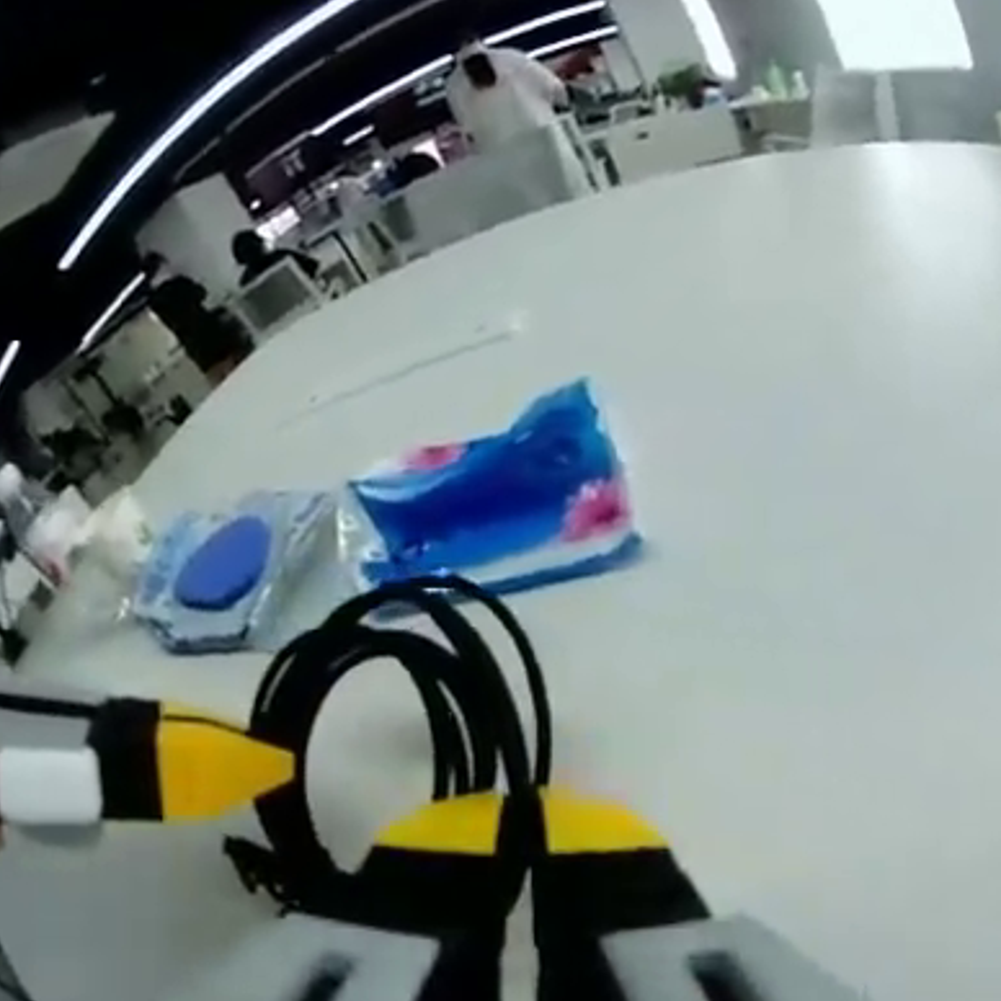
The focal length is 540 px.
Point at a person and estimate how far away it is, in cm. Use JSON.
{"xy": [506, 107], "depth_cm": 178.7}
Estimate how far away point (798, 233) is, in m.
0.362
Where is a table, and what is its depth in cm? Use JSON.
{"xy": [961, 442], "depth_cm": 16.5}
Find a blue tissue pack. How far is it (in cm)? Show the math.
Location: (494, 488)
Endpoints: (354, 561), (620, 464)
Apparent size = √((620 - 354)² + (561 - 464)²) = 283 px
Actual size ≈ 12.9 cm
Depth = focal length · actual size / apparent size = 540 · 12.9 / 283 = 24.6 cm
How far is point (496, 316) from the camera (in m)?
0.464
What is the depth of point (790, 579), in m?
0.165
